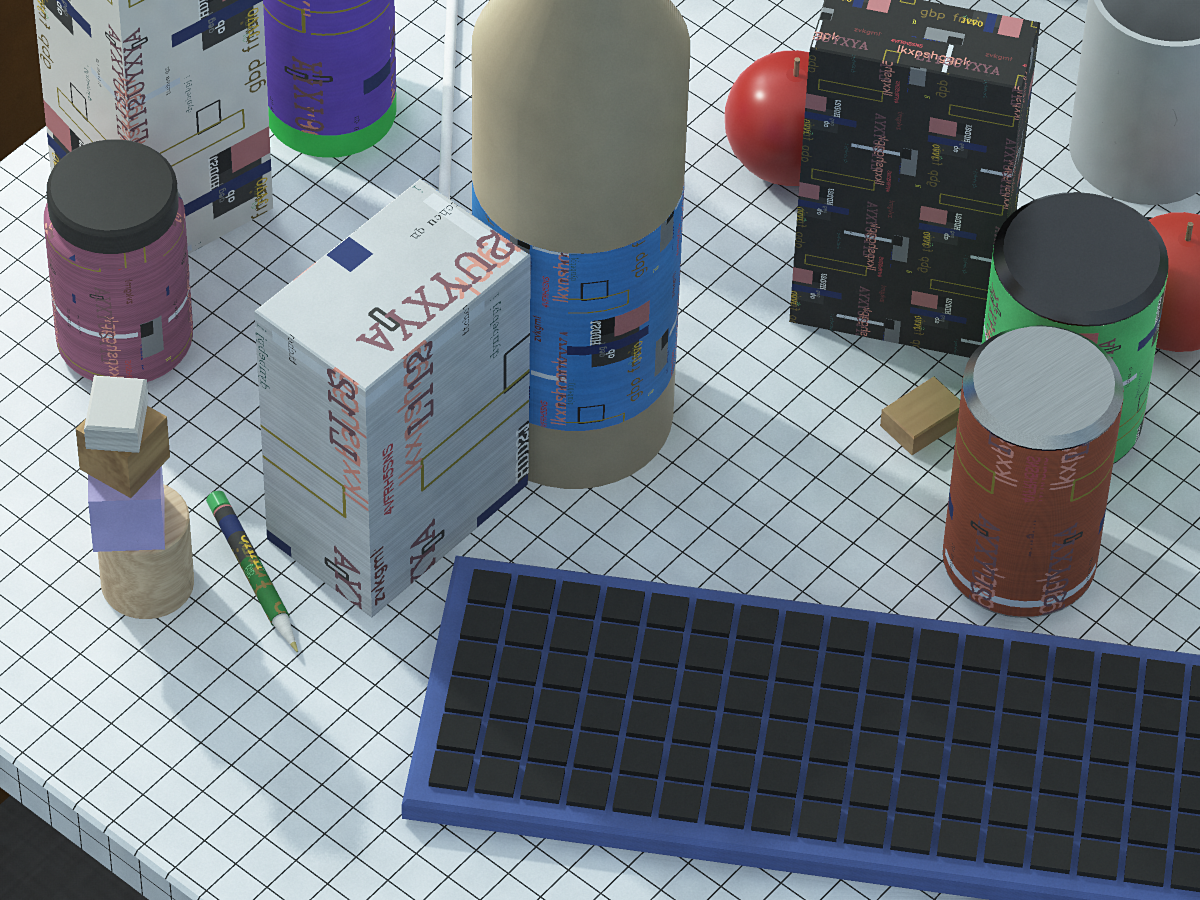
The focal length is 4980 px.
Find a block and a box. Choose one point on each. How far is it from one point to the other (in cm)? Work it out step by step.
Block: pixel (921, 415), depth ≈ 216.4 cm
Box: pixel (908, 168), depth ≈ 211.5 cm
Gap in the image plane ≈ 10.5 cm
Depth gap = 216.4 - 211.5 = 4.9 cm
Total distance = √(gap in the image plane² + depth gap²) = √(10.5² + 4.9²) = 11.6 cm
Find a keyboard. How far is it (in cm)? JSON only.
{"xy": [809, 738], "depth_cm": 205.4}
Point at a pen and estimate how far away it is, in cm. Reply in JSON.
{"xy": [251, 565], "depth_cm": 211.2}
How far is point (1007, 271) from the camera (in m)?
2.089
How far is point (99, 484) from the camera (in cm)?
204.7
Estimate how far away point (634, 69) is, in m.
1.967
